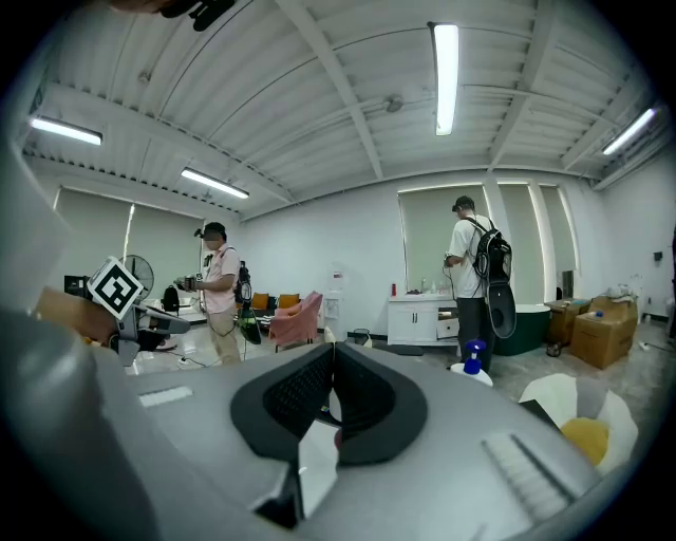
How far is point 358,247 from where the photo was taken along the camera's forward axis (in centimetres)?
272.8

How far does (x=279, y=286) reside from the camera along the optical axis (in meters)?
3.369

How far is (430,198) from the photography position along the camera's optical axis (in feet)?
7.643

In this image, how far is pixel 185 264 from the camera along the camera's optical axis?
2908mm

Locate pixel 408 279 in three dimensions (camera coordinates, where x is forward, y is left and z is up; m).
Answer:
(2.383, -1.161, -0.222)

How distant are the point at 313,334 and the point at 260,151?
103.26 inches

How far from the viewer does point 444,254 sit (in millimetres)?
2192

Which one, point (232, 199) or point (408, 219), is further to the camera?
point (232, 199)

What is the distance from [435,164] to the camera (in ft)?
6.613

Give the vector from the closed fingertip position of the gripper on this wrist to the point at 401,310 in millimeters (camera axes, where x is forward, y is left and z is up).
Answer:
(1806, -866, -519)

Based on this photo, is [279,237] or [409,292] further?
[279,237]

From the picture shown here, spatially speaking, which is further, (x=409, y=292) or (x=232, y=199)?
(x=232, y=199)

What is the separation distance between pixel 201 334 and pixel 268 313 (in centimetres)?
138.0

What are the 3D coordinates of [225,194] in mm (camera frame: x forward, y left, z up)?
(2910, 2366, 1529)

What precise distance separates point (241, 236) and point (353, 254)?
326.4 cm

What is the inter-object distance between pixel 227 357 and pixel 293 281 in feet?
6.947

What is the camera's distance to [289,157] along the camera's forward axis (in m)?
2.090

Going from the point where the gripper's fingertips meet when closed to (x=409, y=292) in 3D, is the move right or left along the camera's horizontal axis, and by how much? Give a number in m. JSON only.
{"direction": "right", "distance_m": 1.142}

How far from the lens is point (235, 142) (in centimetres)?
159.3

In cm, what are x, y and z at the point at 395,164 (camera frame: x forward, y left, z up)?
(226.0, -99.2, 164.9)

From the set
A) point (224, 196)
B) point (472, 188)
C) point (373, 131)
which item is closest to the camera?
point (373, 131)

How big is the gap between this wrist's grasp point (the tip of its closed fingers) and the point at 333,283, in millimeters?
2454

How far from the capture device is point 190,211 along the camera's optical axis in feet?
9.247

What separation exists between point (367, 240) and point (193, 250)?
393.7 cm

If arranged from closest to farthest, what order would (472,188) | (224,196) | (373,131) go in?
1. (373,131)
2. (472,188)
3. (224,196)

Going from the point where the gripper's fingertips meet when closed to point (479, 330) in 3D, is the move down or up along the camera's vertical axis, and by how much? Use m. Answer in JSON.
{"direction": "down", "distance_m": 0.503}

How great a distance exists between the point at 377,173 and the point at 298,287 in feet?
8.292
